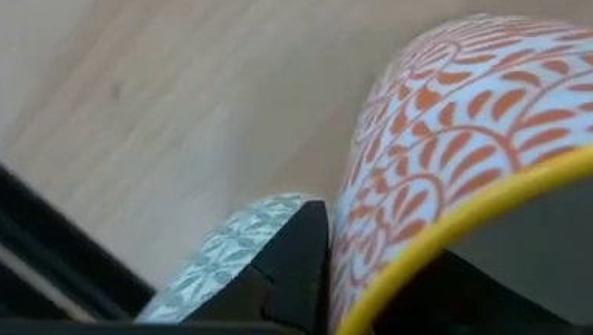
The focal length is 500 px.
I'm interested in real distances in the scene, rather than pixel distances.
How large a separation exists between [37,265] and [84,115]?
0.114 m

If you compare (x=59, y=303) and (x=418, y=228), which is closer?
(x=418, y=228)

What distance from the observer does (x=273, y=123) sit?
0.167m

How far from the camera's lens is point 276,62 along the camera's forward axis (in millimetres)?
158

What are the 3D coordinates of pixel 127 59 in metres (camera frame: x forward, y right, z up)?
(0.167, -0.057, 0.036)

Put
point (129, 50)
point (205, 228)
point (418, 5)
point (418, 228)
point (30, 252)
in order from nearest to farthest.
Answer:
point (418, 228)
point (418, 5)
point (129, 50)
point (205, 228)
point (30, 252)

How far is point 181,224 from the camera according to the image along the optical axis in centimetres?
19.4

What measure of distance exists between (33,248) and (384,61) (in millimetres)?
202

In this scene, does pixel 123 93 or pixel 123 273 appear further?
pixel 123 273

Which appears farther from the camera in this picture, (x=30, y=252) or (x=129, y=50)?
(x=30, y=252)

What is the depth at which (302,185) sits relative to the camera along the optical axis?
176mm

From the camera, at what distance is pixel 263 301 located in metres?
0.065

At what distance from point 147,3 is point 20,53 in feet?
0.177

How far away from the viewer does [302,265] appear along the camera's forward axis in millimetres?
75

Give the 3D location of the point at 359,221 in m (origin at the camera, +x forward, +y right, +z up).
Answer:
(0.080, 0.010, -0.008)

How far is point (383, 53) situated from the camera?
5.89 inches

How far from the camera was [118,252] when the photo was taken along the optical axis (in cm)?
20.7

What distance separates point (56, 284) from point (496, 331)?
0.253 meters

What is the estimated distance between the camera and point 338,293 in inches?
2.87

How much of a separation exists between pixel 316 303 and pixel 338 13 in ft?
0.339

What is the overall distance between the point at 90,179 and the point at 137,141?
0.028 meters

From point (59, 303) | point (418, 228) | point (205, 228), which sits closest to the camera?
point (418, 228)

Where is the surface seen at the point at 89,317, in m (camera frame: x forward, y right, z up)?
(0.286, -0.116, -0.083)
